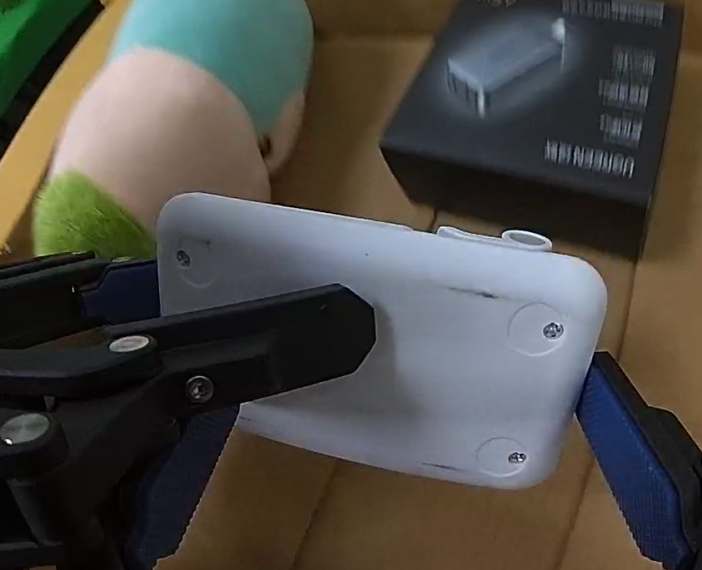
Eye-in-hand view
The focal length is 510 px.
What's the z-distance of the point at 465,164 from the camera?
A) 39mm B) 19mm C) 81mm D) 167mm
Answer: D)
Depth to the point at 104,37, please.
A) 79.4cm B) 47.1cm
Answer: B)
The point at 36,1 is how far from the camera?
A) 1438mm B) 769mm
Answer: B)
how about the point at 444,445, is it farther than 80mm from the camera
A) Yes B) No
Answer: A)
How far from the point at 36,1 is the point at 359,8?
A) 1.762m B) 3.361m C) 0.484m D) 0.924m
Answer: D)
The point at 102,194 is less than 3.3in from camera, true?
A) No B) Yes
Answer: A)
